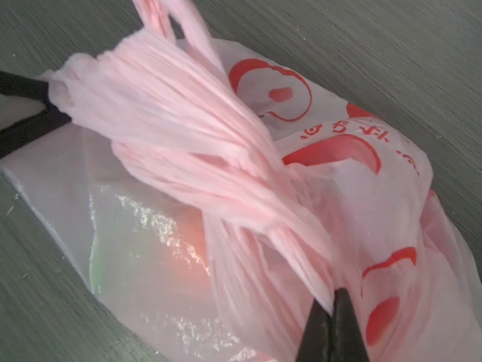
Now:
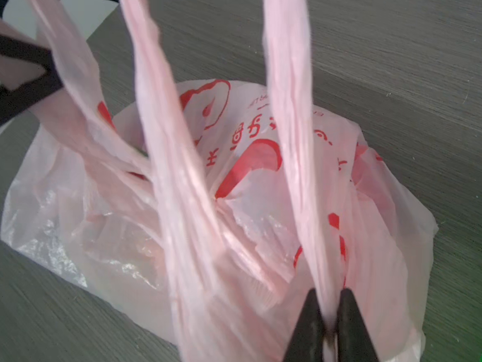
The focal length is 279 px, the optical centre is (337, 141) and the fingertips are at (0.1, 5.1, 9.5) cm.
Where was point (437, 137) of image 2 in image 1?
[478, 197]
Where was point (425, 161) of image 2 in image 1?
[463, 219]
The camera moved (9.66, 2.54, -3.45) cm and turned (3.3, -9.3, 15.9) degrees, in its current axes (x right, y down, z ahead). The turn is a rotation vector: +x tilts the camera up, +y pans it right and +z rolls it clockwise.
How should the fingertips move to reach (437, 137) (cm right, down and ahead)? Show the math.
In image 1: (478, 197)
Lens distortion: small
With the camera's turn undone = (478, 197) rotated by (-3.3, 9.3, -15.9) degrees = (556, 168)
Shift in x = 556 - 437 = 119 px
Pixels from centre = 556 - 337 = 219 px
Depth = (focal length * move right - pixels from centre * move ahead) / shift = (279 * 9.66 - 219 * (-3.45)) / 119 = (2695.14 - (-755.55)) / 119 = 3450.69 / 119 = 29.0 cm
Right of the camera = (x - centre x) * depth / focal length = (437 - 337) * 29.0 / 279 = 10.4 cm
Down from the camera = (y - centre y) * depth / focal length = (137 - 141) * 29.0 / 279 = -0.4 cm
Offset = (right, down, depth) - fingertips = (10.4, -0.4, 29.0) - (0.1, 5.1, 9.5) = (10.3, -5.5, 19.5) cm
Would the fingertips close on that exact spot? no
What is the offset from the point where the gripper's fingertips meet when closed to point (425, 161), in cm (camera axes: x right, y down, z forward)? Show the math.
In image 1: (463, 219)
Lens distortion: small
With the camera's turn undone = (463, 219) rotated by (-3.3, 9.3, -15.9) degrees = (546, 196)
Shift in x = 546 - 425 = 121 px
Pixels from centre = 546 - 337 = 209 px
Depth = (focal length * move right - pixels from centre * move ahead) / shift = (279 * 9.66 - 209 * (-3.45)) / 121 = (2695.14 - (-721.05)) / 121 = 3416.19 / 121 = 28.2 cm
Right of the camera = (x - centre x) * depth / focal length = (425 - 337) * 28.2 / 279 = 8.9 cm
Down from the camera = (y - centre y) * depth / focal length = (161 - 141) * 28.2 / 279 = 2.0 cm
Offset = (right, down, depth) - fingertips = (8.9, 2.0, 28.2) - (0.1, 5.1, 9.5) = (8.8, -3.1, 18.7) cm
Would the fingertips close on that exact spot? no
